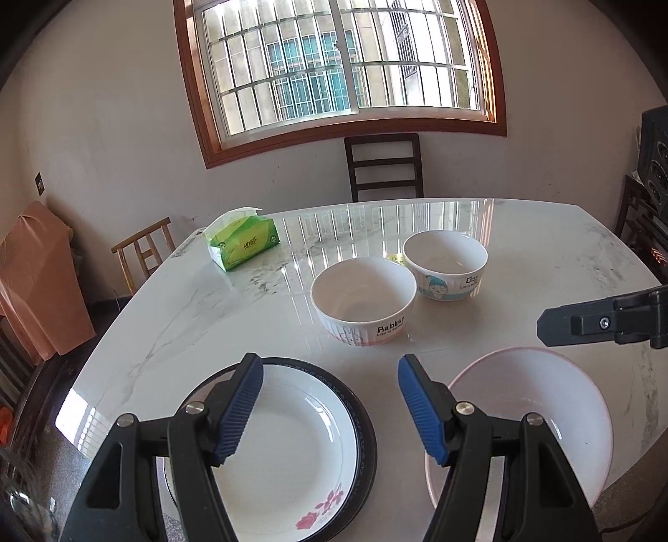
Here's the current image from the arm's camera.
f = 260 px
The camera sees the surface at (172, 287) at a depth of 48 centimeters.
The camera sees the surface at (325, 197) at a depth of 119 centimeters.
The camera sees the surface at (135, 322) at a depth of 40 centimeters.
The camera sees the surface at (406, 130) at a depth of 97 centimeters.
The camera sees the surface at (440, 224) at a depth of 50 centimeters.
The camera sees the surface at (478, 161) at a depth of 101 centimeters.
